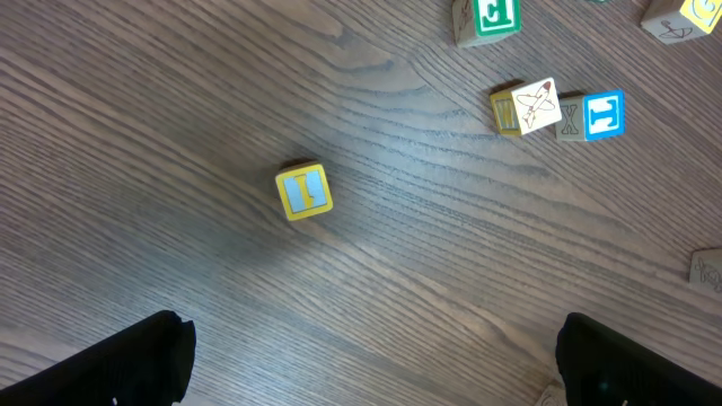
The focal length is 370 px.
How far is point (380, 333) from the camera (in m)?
0.285
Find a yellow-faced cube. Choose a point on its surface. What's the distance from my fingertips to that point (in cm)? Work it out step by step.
Where the fingertips would meet: at (359, 333), depth ≈ 9.5 cm
Yellow-faced cube: at (301, 184), depth ≈ 22.4 cm
Ahead = object depth − fingertip depth = 22.4 − 9.5 = 12.9 cm
Right of the fingertips ≈ -3.6 cm
Down from the fingertips ≈ -4.6 cm
Distance = √(ahead² + right² + down²) = √(12.9² + (-3.6)² + (-4.6)²) = 14.2 cm
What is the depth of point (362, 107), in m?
0.251
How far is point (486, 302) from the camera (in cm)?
29.4
